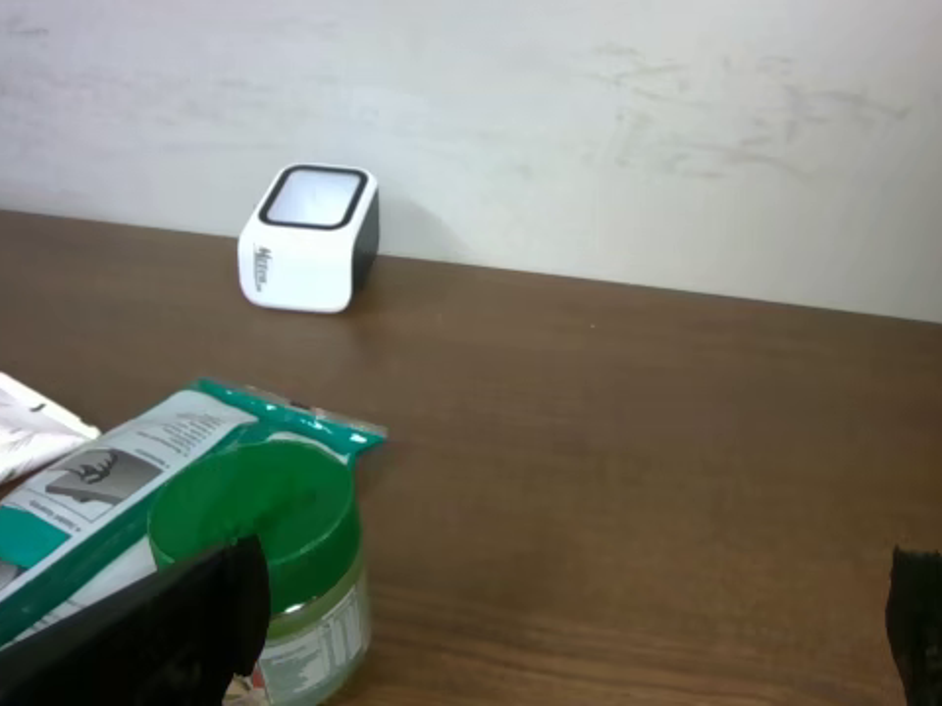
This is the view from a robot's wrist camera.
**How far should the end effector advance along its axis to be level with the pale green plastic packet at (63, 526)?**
0.149 metres

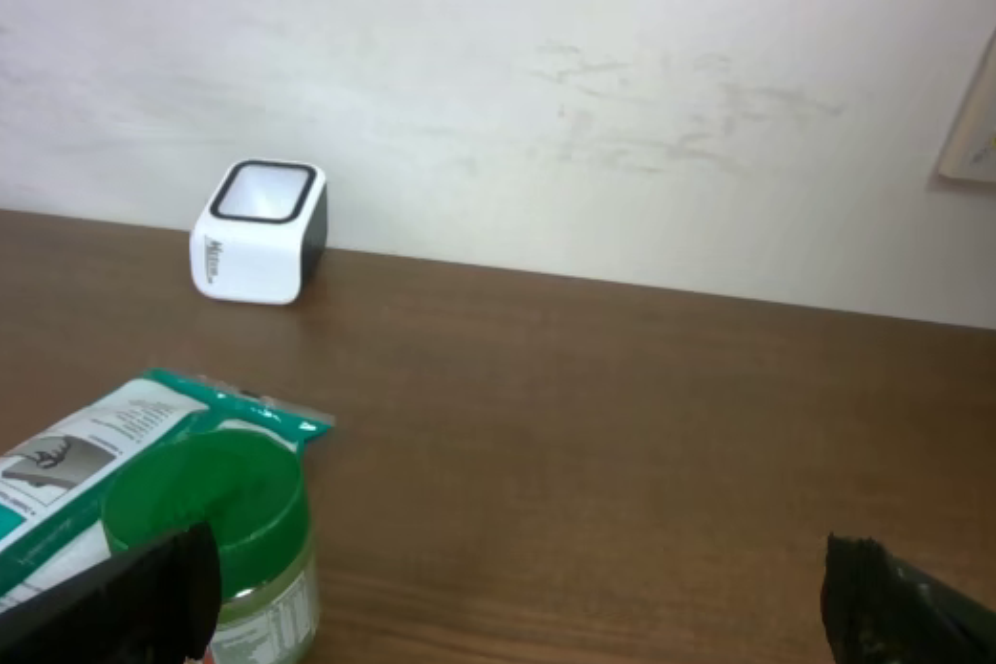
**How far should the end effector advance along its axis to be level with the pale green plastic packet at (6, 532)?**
0.139 metres

